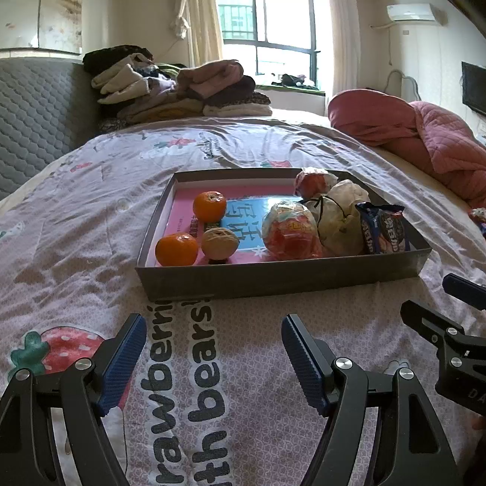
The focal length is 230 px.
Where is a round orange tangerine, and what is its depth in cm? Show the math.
Pixel: (179, 248)
Edge pixels: (155, 250), (198, 248)
Size in pixels = √((198 − 155)² + (250 − 248)²) = 43 px
Actual size ≈ 3.9 cm
Distance from the camera = focal length × actual size / size in pixels = 230 × 3.9 / 43 = 20.9 cm
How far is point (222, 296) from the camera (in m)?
0.19
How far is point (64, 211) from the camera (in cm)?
32.9
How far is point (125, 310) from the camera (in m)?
0.18
